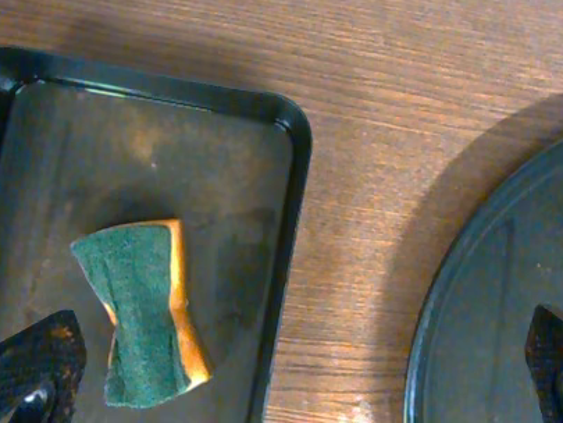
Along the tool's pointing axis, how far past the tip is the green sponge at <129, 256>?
123 mm in the pointing direction.
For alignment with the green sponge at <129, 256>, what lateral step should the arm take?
Should be 93 mm left.
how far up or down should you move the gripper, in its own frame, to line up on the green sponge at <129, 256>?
Go 72 mm down.
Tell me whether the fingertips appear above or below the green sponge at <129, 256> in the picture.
The fingertips appear below the green sponge at <129, 256> in the picture.
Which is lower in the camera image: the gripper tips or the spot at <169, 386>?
In the camera image, the spot at <169, 386> appears lower than the gripper tips.
